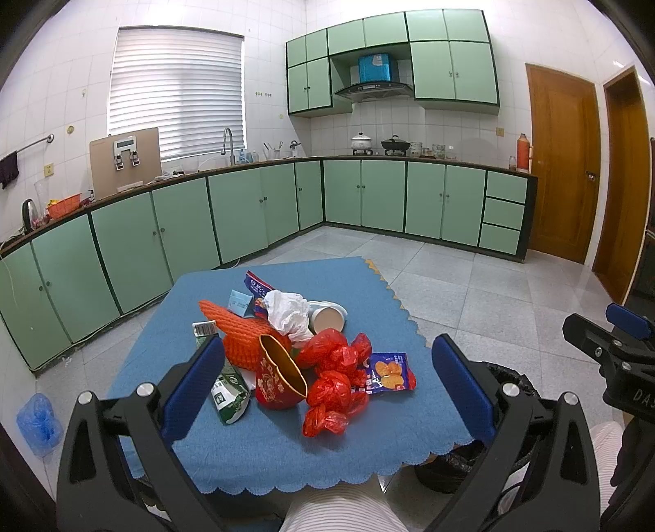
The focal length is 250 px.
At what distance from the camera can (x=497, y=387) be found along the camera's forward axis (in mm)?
68

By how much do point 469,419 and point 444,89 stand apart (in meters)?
2.443

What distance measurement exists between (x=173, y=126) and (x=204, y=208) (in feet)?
2.979

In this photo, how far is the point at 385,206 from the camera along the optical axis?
91.99 inches

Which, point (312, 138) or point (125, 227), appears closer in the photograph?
point (125, 227)

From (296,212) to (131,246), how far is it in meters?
1.554

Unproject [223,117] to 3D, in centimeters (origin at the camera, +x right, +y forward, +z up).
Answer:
(-103.0, 195.8, 146.6)

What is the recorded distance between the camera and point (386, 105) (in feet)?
7.774

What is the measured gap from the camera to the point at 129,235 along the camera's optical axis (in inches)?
45.60

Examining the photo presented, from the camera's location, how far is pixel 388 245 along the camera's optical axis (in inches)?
86.09

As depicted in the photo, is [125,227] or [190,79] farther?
[190,79]

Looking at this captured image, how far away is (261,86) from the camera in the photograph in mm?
2178

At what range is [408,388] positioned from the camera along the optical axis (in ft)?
0.961

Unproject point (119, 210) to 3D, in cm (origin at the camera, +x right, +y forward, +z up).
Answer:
(-123.2, 106.1, 34.1)

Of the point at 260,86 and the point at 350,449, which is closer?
the point at 350,449

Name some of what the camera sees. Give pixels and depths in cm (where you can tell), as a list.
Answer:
- blue snack wrapper [389,372]: 31.5 cm
- green carton [227,388]: 28.0 cm
- blue cloth [261,446]: 23.8 cm
- tipped paper cup [325,319]: 39.0 cm
- blue bag [39,416]

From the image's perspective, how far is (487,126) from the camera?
6.142 feet

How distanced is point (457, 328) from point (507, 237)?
121.0 centimetres
